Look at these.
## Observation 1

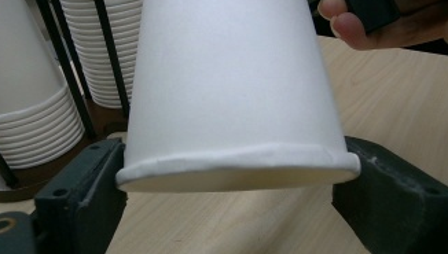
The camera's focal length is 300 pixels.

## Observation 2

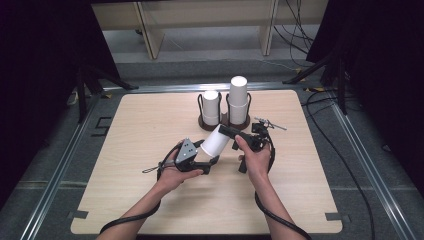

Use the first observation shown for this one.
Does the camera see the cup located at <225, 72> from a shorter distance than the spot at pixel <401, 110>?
Yes.

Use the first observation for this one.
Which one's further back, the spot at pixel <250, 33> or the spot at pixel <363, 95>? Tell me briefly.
The spot at pixel <363, 95>.

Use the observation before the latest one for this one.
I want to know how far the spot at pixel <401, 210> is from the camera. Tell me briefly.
Looks like 2.8 in.

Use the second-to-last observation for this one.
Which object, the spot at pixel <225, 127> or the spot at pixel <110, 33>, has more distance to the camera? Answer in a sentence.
The spot at pixel <110, 33> is further.

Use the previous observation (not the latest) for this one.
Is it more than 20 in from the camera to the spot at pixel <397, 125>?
No.

